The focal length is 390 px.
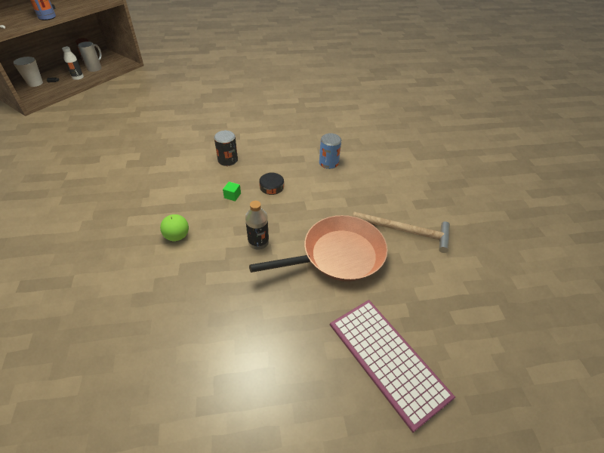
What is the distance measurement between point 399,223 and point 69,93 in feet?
5.052

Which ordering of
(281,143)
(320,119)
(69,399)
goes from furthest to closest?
(320,119)
(281,143)
(69,399)

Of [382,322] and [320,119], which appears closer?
[382,322]

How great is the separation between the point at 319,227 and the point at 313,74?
106.9 centimetres

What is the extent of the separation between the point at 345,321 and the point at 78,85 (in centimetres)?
163.3

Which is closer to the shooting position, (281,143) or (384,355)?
(384,355)

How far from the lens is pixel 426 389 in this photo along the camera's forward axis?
87.4cm

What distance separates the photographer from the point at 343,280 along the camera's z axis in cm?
107.4

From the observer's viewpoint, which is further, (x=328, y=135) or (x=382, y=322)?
(x=328, y=135)

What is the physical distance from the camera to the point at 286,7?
2.573m

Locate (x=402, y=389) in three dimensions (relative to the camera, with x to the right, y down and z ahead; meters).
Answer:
(0.227, 0.368, 0.870)

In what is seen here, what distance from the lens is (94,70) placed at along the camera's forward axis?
185.5cm

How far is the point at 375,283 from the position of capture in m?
1.084

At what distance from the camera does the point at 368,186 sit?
53.76 inches

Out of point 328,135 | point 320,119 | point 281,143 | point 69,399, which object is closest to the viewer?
point 69,399

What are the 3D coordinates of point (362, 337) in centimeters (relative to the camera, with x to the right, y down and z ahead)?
(15.0, 27.3, 95.4)

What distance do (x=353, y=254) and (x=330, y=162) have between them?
40.4 cm

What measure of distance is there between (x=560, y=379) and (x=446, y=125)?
3.532 ft

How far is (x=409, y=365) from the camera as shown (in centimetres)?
90.8

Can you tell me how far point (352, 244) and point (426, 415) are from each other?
0.501 metres

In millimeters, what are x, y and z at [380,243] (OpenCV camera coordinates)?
(232, 50, 1147)

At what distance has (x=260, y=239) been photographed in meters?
1.125

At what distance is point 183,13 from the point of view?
2.440 m
